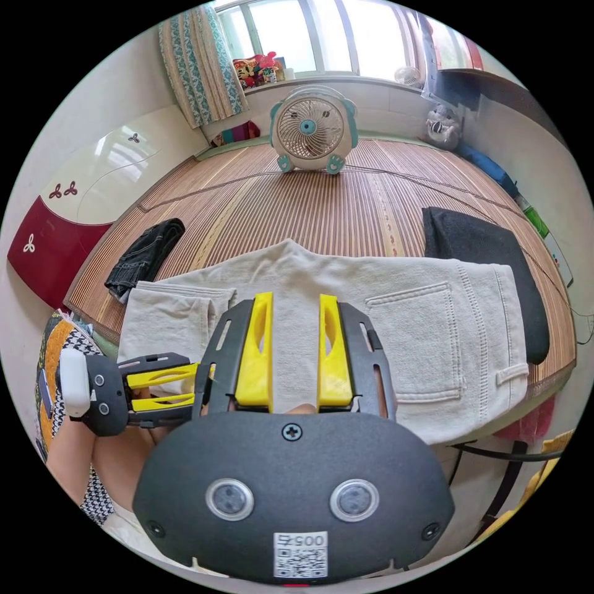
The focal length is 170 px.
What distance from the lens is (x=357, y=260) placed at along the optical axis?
0.300 m

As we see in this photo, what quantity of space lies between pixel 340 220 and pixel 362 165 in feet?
1.442

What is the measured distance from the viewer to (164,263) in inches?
17.78

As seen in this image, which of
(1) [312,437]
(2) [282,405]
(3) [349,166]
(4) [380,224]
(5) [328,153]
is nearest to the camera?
(1) [312,437]

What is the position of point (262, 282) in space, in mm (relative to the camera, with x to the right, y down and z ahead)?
(-75, -36, 342)

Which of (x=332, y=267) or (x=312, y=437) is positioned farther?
(x=332, y=267)

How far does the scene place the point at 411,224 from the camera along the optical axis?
14.61 inches

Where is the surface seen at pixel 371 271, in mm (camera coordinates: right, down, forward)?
(126, -51, 285)

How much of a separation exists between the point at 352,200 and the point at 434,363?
1.535 feet

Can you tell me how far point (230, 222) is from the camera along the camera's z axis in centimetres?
48.0

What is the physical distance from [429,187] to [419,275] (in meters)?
0.524

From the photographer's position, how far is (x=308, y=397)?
0.239 m

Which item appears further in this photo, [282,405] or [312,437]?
[282,405]

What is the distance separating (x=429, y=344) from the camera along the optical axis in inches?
7.89

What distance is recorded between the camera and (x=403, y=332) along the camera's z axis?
8.97 inches

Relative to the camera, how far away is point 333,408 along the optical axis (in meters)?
0.060

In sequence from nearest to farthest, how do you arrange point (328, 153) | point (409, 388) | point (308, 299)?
point (409, 388), point (308, 299), point (328, 153)

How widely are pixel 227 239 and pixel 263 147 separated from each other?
107.2 centimetres

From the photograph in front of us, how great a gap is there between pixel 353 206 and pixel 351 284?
11.17 inches

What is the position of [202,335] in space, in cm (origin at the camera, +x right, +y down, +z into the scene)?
(-19.6, 7.0, 31.6)

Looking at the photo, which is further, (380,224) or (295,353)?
(380,224)

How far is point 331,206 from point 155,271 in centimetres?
57.6

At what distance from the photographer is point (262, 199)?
0.520m
